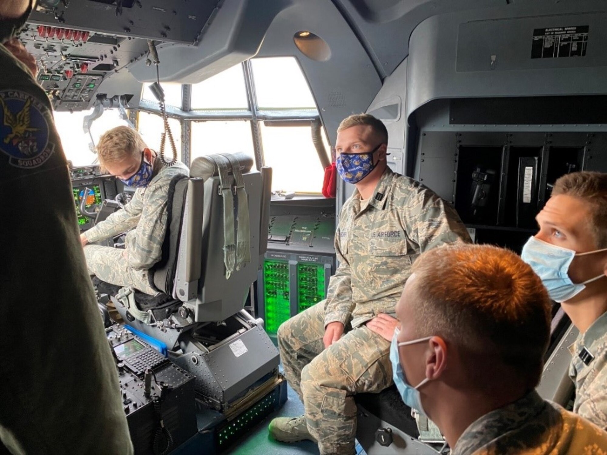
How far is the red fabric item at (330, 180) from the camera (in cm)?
430.5
